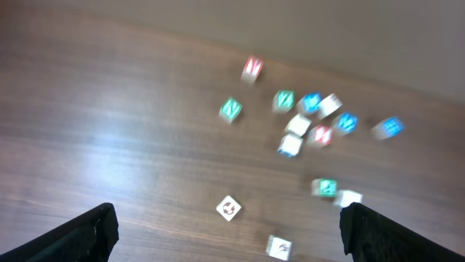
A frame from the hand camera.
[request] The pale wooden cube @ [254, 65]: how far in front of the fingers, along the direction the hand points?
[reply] 41.0 cm
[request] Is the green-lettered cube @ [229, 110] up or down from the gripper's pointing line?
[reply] down
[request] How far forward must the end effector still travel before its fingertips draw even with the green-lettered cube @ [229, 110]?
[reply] 34.7 cm
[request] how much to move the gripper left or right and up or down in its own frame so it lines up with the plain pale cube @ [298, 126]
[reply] 12.3 cm right; 11.7 cm down
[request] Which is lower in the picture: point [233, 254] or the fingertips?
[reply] point [233, 254]
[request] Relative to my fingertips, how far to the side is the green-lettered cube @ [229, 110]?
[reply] 0.6 cm left
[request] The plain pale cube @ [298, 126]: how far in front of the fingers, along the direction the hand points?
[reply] 33.5 cm
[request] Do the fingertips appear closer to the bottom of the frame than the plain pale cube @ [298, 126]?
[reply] yes
